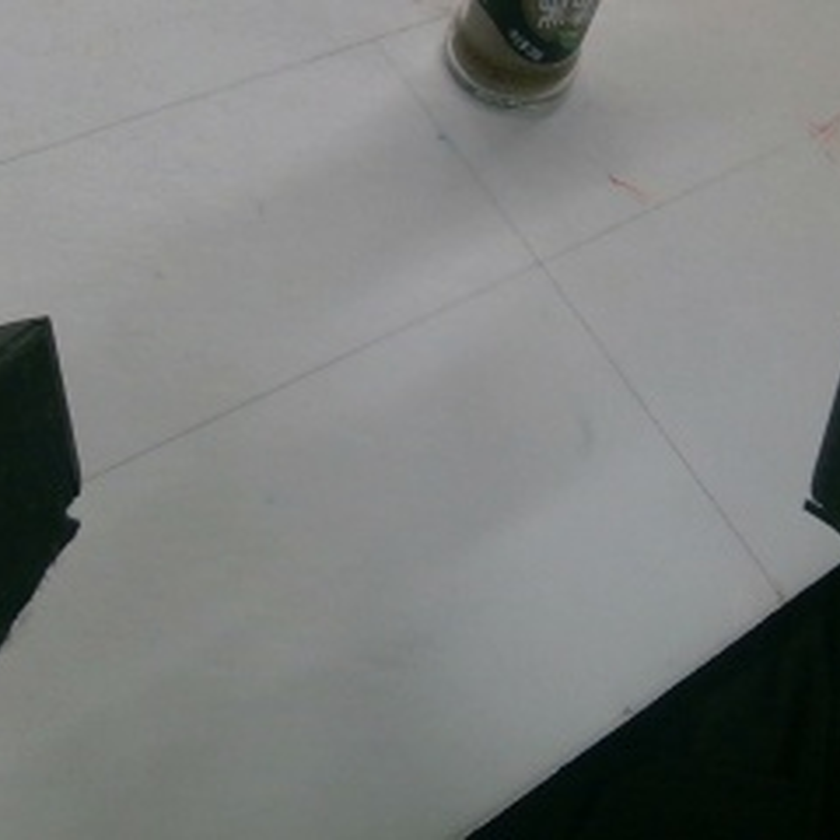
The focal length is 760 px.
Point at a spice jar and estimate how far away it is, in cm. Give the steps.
Position in the image: (516, 40)
Edges: (446, 54), (575, 54)
Span in the image = 575 - 446 = 129 px
Actual span ≈ 3.9 cm
Depth = focal length × actual span / span in the image = 760 × 3.9 / 129 = 23.0 cm
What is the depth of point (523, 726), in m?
0.16
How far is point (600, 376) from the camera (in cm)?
20.1
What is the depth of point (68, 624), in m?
0.16
